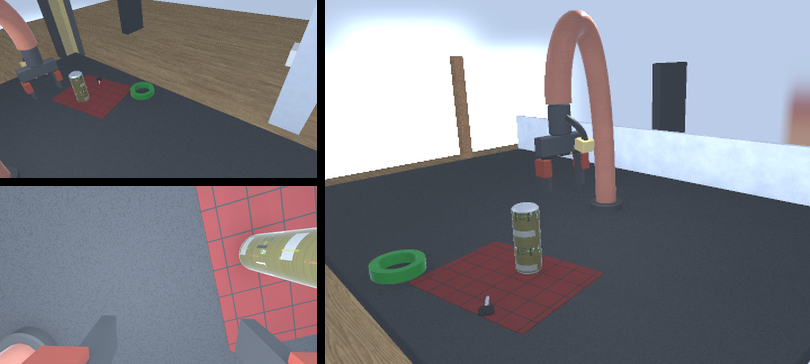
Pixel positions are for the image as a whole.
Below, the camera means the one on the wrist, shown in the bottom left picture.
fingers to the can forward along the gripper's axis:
0.05 meters
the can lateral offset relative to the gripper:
right: 0.10 meters
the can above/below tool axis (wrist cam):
up: 0.05 meters
